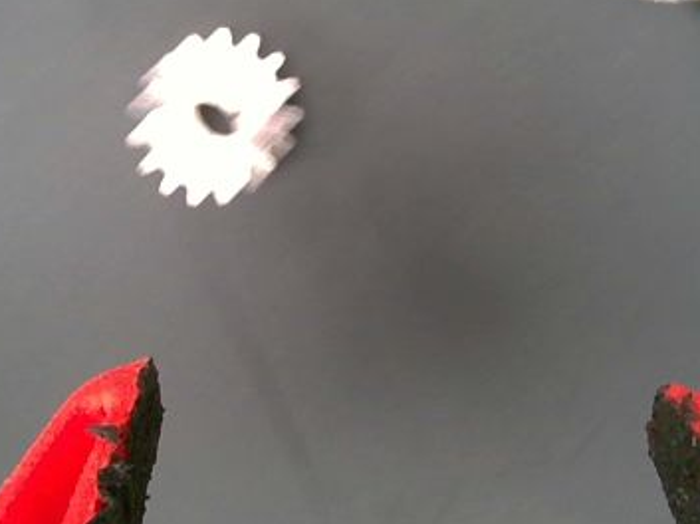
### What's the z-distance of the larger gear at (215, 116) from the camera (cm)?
26.2 centimetres

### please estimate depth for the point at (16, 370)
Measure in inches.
12.3 inches

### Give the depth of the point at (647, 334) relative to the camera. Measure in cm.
31.2 centimetres

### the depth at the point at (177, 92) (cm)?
25.2 centimetres

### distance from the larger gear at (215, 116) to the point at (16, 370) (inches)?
5.4 inches

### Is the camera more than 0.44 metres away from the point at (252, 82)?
no

